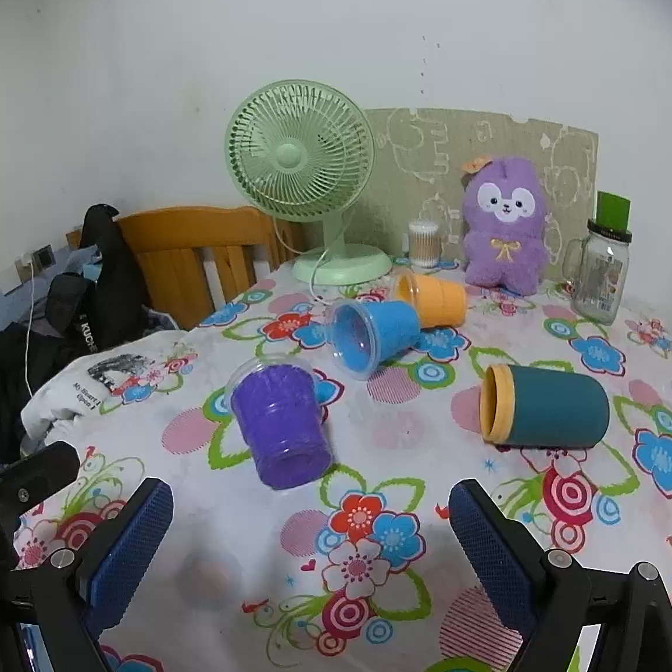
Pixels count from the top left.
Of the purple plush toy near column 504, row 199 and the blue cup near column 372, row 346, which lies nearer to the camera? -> The blue cup, I think.
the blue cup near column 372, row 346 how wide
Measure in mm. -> Around 94 millimetres, I'd say.
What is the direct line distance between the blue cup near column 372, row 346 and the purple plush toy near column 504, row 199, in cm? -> Around 35.3 centimetres, point to point.
